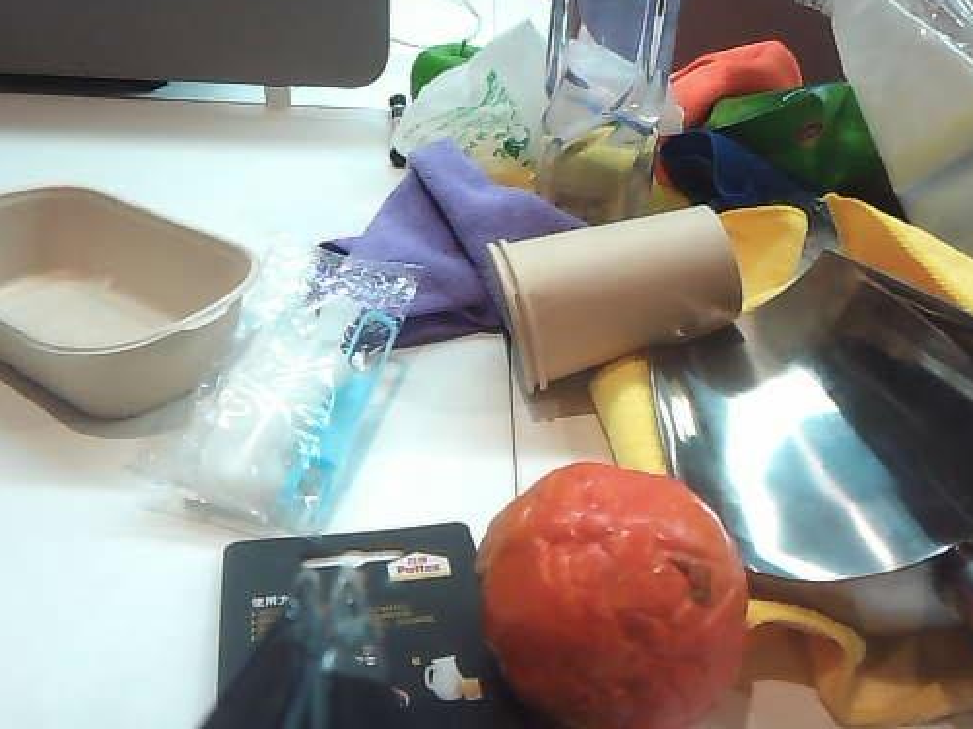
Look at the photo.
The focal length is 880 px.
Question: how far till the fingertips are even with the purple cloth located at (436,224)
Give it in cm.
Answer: 35.0 cm.

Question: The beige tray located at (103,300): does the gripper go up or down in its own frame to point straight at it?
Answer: Down.

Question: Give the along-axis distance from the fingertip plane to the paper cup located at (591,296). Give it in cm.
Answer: 24.4 cm.

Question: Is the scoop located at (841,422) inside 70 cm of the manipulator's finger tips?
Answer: Yes.

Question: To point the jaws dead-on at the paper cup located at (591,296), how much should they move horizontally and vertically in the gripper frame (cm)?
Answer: 7.4 cm to the right; 8.7 cm down.

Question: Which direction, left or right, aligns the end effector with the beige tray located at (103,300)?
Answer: Left.

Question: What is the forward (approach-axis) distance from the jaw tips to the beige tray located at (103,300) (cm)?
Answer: 32.2 cm.

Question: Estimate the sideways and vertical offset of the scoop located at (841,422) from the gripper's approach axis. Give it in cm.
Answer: 15.8 cm to the right; 10.5 cm down.

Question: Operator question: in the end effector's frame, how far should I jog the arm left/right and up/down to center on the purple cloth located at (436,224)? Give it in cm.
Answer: 0.7 cm to the right; 10.3 cm down.

